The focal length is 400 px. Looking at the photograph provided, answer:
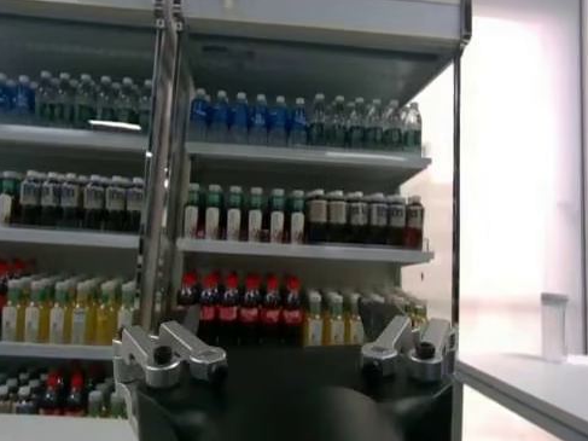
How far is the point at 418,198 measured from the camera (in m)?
1.451

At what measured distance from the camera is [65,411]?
1193 mm

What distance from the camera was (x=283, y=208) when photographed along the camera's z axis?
138.5 cm

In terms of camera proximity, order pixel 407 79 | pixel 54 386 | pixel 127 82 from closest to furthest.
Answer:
pixel 54 386 < pixel 127 82 < pixel 407 79

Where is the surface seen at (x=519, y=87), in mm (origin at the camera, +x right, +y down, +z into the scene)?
(1150, -677, 2108)

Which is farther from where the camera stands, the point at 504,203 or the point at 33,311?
the point at 504,203

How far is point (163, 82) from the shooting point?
4.072 ft

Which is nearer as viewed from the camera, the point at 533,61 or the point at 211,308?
the point at 211,308

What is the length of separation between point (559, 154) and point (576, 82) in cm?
39.2

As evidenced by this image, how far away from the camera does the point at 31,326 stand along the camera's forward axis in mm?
1208

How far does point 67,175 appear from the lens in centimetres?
129.5

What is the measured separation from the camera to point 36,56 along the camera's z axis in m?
1.464

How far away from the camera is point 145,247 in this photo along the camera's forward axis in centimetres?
117.2

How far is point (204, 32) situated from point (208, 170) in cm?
51.0

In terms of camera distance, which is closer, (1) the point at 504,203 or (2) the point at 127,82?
(2) the point at 127,82

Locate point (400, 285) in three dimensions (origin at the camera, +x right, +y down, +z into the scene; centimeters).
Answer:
(44.6, 27.6, 171.8)

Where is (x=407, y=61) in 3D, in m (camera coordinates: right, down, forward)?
(0.398, -0.561, 1.438)

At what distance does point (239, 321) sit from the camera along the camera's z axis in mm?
1303

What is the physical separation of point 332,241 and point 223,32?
0.779 metres

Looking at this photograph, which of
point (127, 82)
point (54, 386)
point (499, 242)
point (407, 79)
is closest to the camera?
point (54, 386)

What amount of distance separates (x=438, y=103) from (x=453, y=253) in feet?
2.924

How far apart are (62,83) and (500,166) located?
198.2 cm

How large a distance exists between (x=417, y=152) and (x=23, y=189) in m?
1.369
